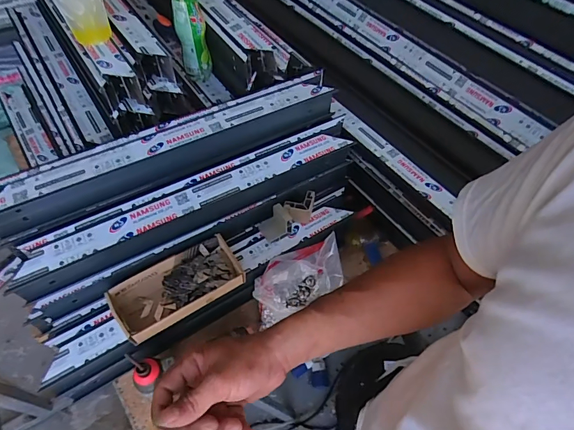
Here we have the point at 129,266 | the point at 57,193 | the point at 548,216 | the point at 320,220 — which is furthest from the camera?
the point at 320,220

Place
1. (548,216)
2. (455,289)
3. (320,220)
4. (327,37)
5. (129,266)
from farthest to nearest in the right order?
1. (327,37)
2. (320,220)
3. (129,266)
4. (455,289)
5. (548,216)

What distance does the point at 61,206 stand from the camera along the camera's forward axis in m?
0.575

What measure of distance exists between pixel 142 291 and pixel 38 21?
2.179ft

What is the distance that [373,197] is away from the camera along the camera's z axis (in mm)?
800

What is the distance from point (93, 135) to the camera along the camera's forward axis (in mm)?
682

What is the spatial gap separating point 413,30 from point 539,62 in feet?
0.791

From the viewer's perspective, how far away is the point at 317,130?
2.312ft

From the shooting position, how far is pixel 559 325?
0.211 metres

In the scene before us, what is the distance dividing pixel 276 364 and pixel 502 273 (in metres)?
0.219

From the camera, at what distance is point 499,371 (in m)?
0.240

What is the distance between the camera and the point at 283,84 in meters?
0.696

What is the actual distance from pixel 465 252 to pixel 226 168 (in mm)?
406

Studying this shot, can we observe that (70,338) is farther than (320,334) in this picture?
Yes

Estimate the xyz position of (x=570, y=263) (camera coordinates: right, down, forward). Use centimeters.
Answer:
(15.9, 2.7, 21.9)

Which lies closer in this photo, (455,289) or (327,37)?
(455,289)

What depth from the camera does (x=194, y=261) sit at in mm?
659

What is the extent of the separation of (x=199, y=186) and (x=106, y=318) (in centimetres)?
25.1

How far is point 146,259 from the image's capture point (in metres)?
0.624

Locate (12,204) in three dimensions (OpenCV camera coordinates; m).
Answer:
(-0.374, -0.014, 0.534)

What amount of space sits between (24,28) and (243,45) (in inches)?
20.71

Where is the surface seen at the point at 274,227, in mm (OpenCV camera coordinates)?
(-22, 23, 708)
